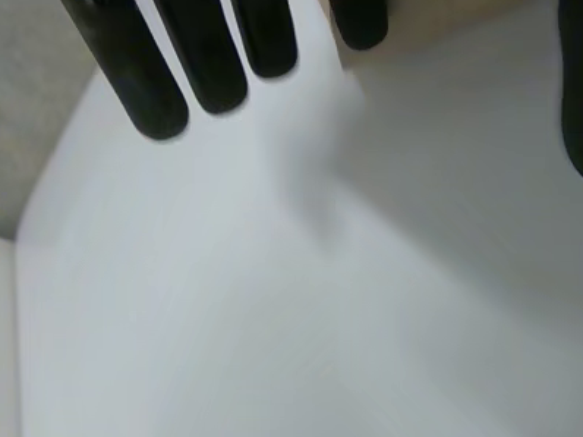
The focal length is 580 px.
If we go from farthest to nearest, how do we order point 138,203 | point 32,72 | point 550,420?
point 32,72 → point 138,203 → point 550,420

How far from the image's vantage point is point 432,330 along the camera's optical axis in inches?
6.18

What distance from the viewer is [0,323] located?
49.8 centimetres

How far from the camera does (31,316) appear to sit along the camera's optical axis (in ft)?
1.562

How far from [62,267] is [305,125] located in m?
0.288

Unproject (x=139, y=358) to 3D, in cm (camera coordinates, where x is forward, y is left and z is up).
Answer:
(29.6, 7.4, -6.8)

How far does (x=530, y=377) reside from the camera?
131 mm

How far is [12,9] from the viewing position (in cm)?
52.2

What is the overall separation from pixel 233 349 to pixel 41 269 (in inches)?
12.64

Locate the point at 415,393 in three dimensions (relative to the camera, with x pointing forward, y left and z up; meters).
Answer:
(0.156, -0.033, -0.047)

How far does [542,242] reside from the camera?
0.137 metres

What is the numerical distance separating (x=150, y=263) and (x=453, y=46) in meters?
0.206

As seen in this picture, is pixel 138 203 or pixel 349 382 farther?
pixel 138 203

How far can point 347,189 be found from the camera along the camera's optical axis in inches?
7.97

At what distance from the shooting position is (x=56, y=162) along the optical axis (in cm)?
57.5

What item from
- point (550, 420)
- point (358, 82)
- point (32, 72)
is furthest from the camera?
point (32, 72)

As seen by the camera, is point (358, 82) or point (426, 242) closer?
point (426, 242)

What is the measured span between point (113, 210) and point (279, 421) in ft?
0.789

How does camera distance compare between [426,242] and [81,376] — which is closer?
[426,242]

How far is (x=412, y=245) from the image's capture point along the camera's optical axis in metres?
0.171

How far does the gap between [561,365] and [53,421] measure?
32.7 cm

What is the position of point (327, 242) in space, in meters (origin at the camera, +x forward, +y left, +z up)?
(0.203, -0.013, -0.008)

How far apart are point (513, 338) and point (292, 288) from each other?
92 millimetres
